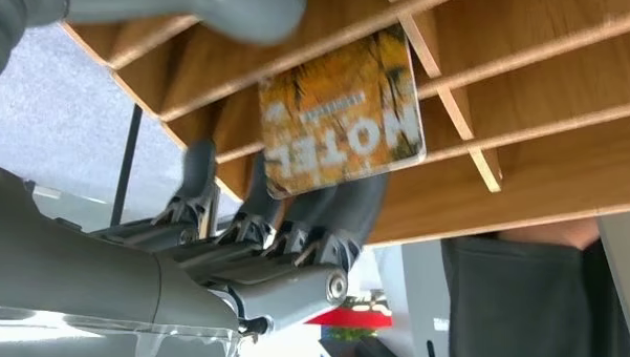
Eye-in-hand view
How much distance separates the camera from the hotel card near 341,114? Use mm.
About 132 mm
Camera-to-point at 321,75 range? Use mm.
About 137 mm
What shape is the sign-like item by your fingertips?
It is roughly square with rounded corners.
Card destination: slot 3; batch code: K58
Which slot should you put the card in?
Slot 3
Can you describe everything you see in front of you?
My grey and black robotic fingers are next to a worn orange and white card with large white lettering, in front of a brown wooden rack with several slats and dividers. A speckled grey surface is at the upper left, and something dark grey is at the lower right. Part of another grey robotic part shows at the top left.
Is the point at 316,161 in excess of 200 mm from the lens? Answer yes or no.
No
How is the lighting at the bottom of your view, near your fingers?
Very bright and washed out
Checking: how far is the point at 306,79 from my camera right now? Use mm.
About 140 mm
